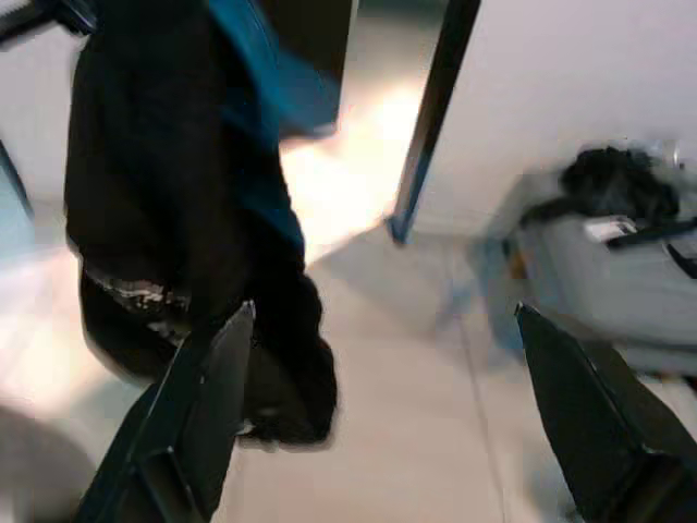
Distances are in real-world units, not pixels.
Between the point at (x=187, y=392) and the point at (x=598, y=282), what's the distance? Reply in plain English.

Close to 96.0 cm.

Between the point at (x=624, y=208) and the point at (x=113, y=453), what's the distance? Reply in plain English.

Close to 109.7 cm.

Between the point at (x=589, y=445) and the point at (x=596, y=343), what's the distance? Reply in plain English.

Close to 1.9 cm.

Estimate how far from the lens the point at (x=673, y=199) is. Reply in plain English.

Close to 95.6 cm.

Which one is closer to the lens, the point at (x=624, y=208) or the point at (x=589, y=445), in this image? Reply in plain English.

The point at (x=589, y=445) is nearer.

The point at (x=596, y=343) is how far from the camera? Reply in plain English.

The point at (x=596, y=343) sits about 8.6 cm away.

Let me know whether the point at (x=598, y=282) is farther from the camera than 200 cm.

no

